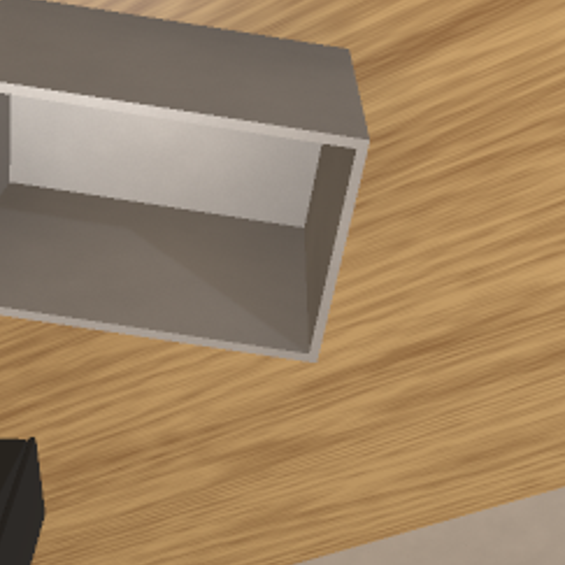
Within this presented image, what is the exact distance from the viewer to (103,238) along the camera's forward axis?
24.4 centimetres

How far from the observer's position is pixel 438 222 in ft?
0.901

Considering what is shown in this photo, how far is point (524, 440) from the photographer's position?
319mm

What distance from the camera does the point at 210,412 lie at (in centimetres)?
31.3

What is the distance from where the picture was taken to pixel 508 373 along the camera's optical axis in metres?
0.304

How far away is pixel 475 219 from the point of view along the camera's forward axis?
274mm

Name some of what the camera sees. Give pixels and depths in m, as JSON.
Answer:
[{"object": "bin", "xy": [138, 182], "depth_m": 0.265}]

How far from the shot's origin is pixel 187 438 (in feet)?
1.049

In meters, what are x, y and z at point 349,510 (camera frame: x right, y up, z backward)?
(0.026, -0.088, -0.337)

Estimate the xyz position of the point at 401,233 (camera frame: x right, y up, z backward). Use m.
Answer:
(0.037, 0.015, -0.277)

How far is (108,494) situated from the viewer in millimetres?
334
